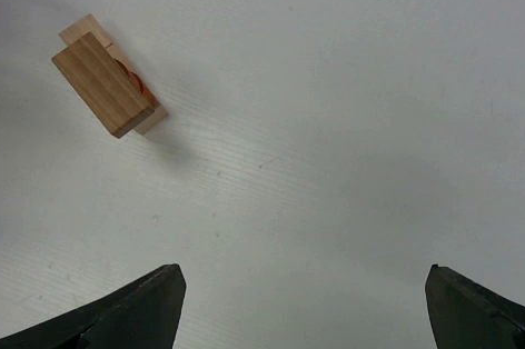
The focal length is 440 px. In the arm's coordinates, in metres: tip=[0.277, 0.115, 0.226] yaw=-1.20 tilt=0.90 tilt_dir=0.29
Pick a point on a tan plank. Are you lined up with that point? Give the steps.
Tan plank: pixel (97, 77)
Going straight down, the gripper lands at: (279, 249)
Error right in the picture ≈ -0.113 m
Error up in the picture ≈ 0.109 m
Picture right, in the arm's axes = (cos(yaw), sin(yaw)) = (cos(-1.20), sin(-1.20)) = (0.362, -0.932)
Picture up, in the arm's axes = (-sin(yaw), cos(yaw)) = (0.932, 0.362)
Move = error right × picture right + error up × picture up = -0.113 × (0.362, -0.932) + 0.109 × (0.932, 0.362) = (0.061, 0.145) m
New position = tip + move = (0.277, 0.115) + (0.061, 0.145) = (0.338, 0.260) m
Distance to move = √(0.061² + 0.145²) = 0.157 m
Lined up (within 0.02 m)? 0.157 ≥ 0.02, so no
